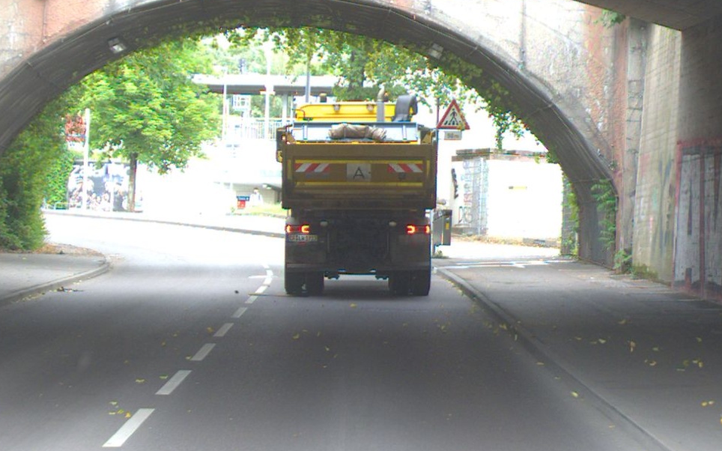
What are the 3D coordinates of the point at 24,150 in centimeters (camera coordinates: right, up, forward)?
(-774, 172, 5904)

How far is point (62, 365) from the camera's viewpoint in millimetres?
24671

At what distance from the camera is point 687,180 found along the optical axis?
46169 millimetres

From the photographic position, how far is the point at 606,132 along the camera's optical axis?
51.3 metres

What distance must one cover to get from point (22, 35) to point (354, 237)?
39.3 feet

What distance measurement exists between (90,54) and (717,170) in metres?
17.5

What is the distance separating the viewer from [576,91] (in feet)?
168

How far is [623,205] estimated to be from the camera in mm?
51714

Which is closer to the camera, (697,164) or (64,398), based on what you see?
(64,398)

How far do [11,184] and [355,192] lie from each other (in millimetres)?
19601

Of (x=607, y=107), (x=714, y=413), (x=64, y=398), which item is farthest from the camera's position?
(x=607, y=107)

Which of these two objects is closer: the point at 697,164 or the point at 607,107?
the point at 697,164

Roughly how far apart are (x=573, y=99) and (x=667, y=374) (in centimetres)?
2821

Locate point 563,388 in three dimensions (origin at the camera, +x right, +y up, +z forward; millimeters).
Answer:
(1829, -1459, 23160)

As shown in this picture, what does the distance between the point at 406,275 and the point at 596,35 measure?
1043 cm

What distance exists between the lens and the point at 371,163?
41812 millimetres

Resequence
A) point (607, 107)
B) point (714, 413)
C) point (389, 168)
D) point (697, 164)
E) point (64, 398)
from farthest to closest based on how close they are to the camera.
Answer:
point (607, 107)
point (697, 164)
point (389, 168)
point (64, 398)
point (714, 413)

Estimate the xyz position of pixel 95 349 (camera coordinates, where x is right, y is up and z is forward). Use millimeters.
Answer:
(-2822, -1305, 27243)

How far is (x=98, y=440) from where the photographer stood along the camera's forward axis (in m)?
17.4

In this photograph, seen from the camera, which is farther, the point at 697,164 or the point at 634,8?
the point at 697,164

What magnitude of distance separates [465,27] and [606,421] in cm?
3249

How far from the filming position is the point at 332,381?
76.3 feet

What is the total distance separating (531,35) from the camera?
169 ft
